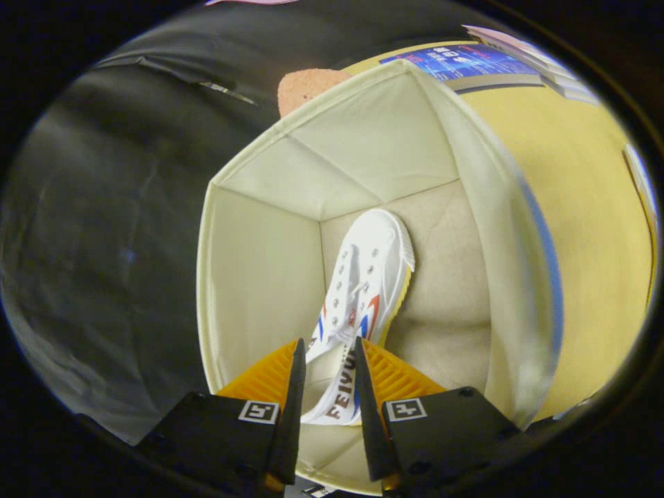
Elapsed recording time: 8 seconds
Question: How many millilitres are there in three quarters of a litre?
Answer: There are 750 millilitres in three quarters of a litre.

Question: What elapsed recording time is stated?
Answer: The stated elapsed recording time is 8 seconds.

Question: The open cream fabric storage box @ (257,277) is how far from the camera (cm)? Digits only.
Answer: 19.6

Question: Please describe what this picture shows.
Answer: The picture shows a gripper reaching over an open cream storage box that contains a white shoe with red and blue markings, with black material to the left and a yellow surface to the right.

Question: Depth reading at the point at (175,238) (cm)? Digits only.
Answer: 35.6

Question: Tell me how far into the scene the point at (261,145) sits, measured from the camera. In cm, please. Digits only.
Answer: 13.8

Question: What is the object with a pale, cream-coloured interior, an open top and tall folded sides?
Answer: It is an open storage box.

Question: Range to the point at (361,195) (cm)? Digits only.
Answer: 23.0

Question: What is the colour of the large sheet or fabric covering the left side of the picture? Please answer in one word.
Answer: Black.

